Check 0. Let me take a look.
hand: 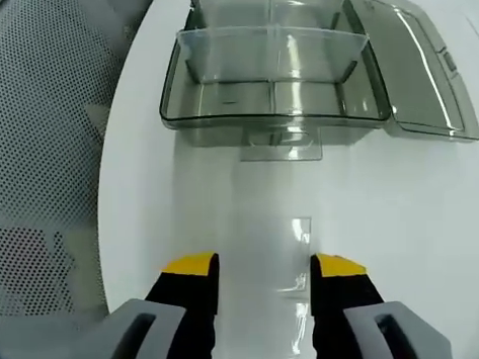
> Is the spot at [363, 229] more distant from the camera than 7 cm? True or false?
True.
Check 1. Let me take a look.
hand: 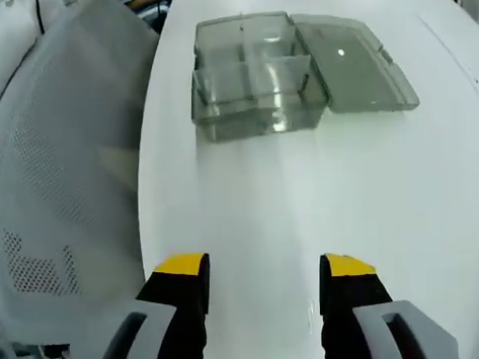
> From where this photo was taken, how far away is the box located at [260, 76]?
Around 18.8 cm.
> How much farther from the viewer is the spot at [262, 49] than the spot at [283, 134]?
Around 4.0 cm.
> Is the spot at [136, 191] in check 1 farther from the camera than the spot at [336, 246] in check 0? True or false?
True.
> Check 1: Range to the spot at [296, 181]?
Around 18.5 cm.
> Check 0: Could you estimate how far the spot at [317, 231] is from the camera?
Around 12.3 cm.
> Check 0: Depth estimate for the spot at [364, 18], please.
Around 11.4 cm.
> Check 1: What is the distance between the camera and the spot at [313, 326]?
Around 14.5 cm.
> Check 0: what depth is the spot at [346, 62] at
Around 11.1 cm.
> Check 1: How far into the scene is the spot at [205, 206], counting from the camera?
Around 18.9 cm.
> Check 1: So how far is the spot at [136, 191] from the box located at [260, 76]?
Around 17.4 cm.
